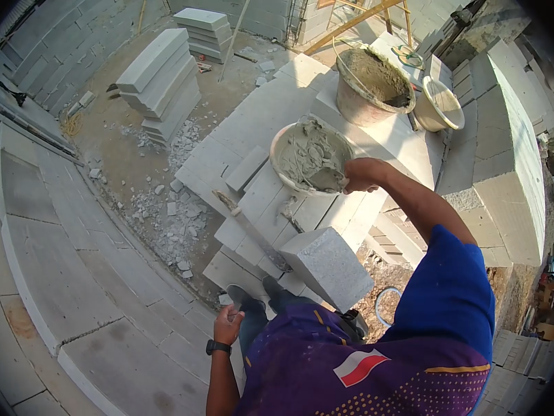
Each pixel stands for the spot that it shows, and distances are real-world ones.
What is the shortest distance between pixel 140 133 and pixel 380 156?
198.0 cm

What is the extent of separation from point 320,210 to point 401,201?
0.50m

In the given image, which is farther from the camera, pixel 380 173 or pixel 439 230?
pixel 380 173

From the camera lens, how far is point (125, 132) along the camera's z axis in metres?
1.60

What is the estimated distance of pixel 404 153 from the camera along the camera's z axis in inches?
27.60

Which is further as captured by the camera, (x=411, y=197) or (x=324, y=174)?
(x=324, y=174)

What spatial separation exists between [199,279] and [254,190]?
3.366ft

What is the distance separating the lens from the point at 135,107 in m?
1.10

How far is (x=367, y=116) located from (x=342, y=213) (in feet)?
1.30

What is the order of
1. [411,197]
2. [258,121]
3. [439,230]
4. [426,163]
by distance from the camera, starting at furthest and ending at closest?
1. [258,121]
2. [426,163]
3. [411,197]
4. [439,230]

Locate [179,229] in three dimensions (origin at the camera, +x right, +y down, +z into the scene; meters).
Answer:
(-0.750, 0.161, 1.521)

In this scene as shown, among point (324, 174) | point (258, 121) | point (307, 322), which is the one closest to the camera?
point (307, 322)

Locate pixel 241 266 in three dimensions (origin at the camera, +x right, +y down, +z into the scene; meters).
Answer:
(-0.229, 0.377, 1.328)

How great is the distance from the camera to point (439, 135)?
746 mm

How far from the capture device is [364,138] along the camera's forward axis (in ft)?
2.39

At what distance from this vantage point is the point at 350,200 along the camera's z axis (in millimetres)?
845

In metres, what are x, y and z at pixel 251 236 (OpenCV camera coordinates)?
(-0.097, 0.108, 0.796)

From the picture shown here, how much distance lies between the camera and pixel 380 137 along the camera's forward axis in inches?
27.63

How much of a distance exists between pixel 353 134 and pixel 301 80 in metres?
1.23

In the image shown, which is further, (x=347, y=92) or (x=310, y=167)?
(x=310, y=167)

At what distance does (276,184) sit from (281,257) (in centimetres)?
28.2

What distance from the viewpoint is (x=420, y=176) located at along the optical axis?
69.2cm

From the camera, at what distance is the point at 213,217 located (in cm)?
156.8
